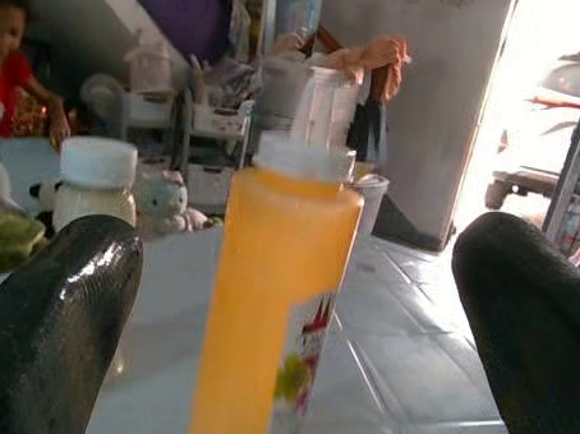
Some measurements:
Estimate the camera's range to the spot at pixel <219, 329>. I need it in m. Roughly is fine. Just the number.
0.21
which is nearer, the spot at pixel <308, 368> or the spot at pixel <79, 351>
spot at pixel <79, 351>
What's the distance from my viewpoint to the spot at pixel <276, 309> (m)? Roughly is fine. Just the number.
0.20
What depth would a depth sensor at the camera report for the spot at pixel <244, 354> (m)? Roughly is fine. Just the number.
0.21
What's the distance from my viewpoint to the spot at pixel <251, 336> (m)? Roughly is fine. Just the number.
0.20
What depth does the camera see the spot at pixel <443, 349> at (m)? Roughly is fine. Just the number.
0.43
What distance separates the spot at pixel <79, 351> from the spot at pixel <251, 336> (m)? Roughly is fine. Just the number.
0.14
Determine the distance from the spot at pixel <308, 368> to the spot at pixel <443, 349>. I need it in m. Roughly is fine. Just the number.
0.25
